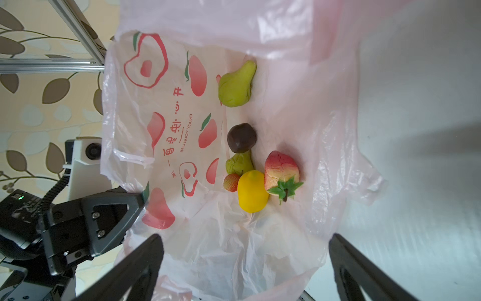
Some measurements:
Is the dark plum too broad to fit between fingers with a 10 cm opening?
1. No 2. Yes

1. No

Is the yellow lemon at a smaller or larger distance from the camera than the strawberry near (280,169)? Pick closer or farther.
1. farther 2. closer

1. farther

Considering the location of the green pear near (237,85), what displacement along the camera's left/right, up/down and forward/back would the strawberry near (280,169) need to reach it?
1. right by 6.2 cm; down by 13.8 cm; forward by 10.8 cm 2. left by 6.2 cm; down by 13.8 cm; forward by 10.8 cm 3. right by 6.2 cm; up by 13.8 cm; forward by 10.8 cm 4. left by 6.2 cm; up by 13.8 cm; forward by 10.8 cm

4. left by 6.2 cm; up by 13.8 cm; forward by 10.8 cm

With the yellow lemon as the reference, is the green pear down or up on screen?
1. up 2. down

1. up

